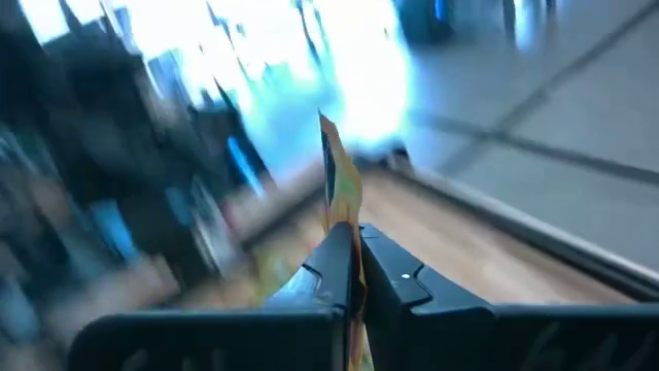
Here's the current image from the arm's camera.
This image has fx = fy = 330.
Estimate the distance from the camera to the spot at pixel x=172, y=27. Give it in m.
3.07
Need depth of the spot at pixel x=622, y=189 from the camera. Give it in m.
1.35
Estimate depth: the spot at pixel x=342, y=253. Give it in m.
0.08
